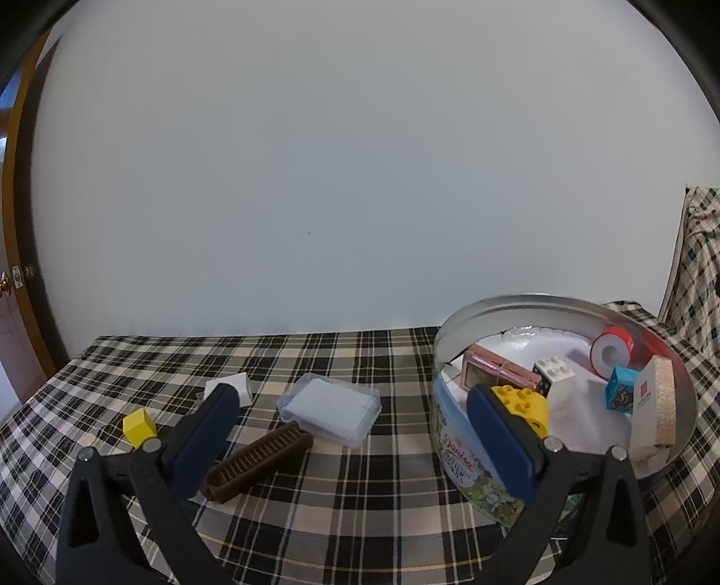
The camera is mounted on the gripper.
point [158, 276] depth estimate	37.4 cm
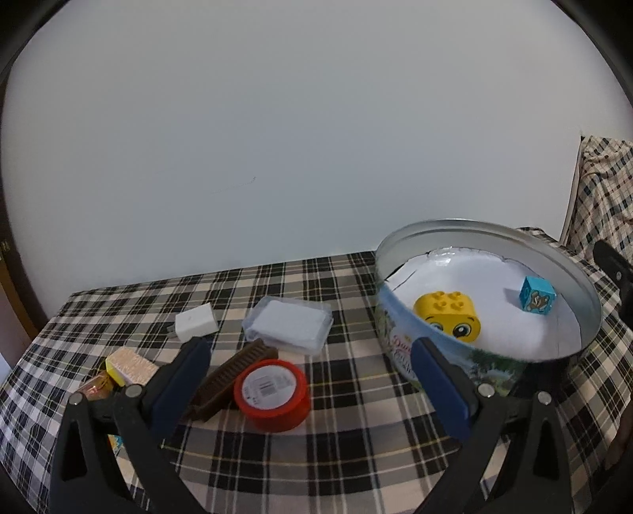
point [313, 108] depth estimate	28.2 cm
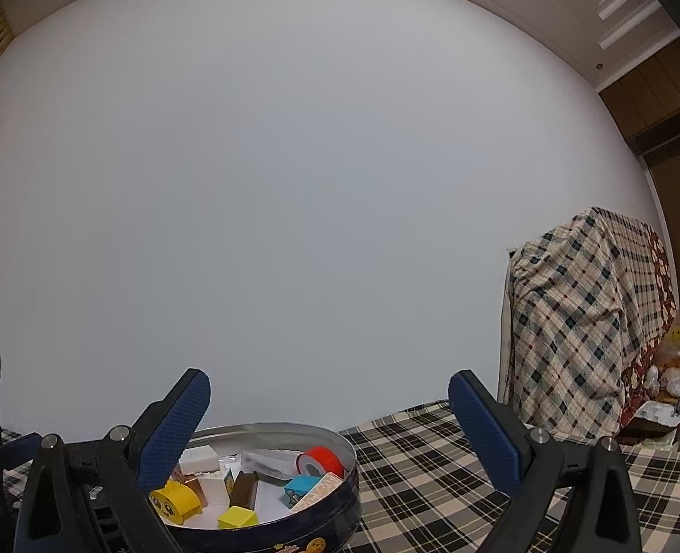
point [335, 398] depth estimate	47.7 cm
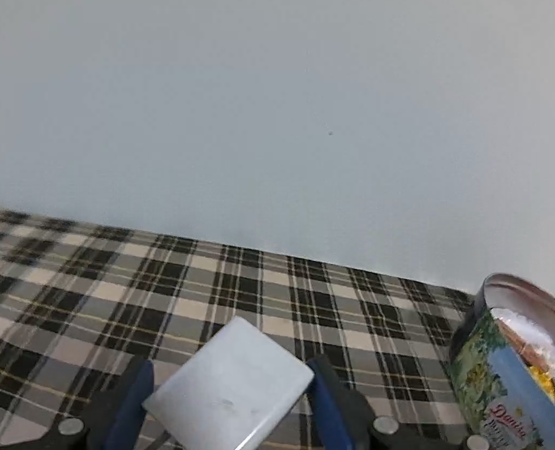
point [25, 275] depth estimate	22.0 cm
